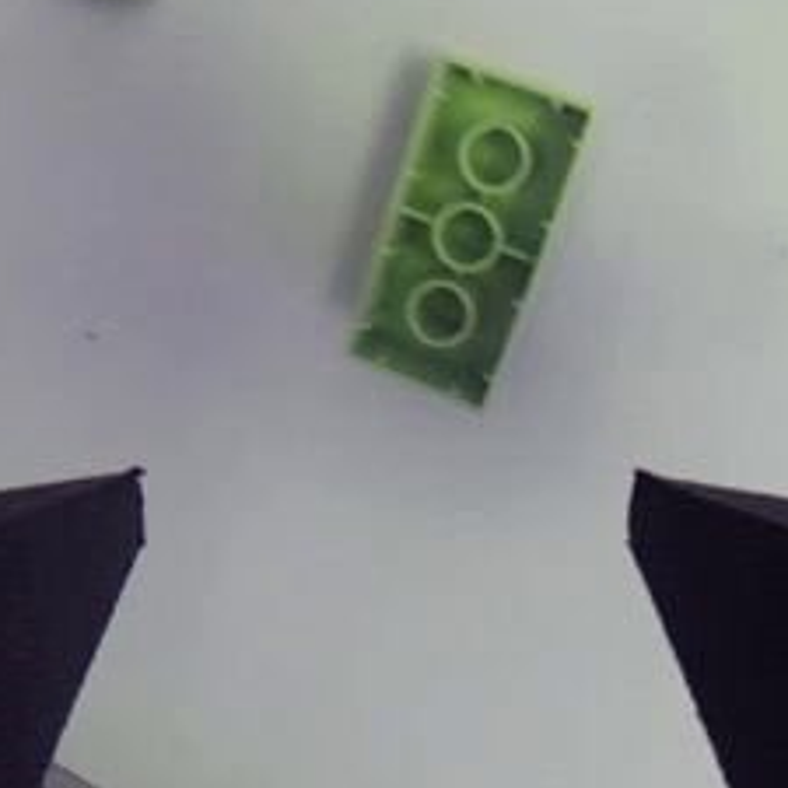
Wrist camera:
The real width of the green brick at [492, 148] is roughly 3.1 centimeters.
